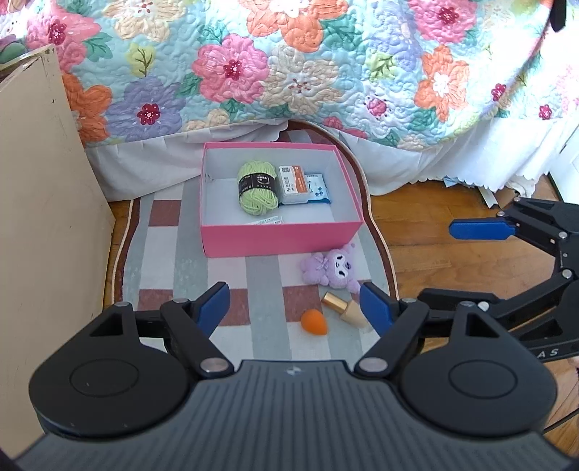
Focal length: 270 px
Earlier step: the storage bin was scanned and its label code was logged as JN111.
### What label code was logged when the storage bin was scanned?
JN111

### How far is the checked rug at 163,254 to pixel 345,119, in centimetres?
Approx. 44.1 cm.

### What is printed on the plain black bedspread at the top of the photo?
It isn't plain black; it's a colourful floral quilt.

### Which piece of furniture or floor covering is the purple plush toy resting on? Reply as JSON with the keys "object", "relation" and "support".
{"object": "purple plush toy", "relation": "on", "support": "striped rug"}

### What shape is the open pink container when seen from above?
Rectangular

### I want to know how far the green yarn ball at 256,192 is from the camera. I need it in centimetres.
Approx. 49.8 cm.

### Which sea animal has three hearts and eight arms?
An octopus has three hearts and eight arms.

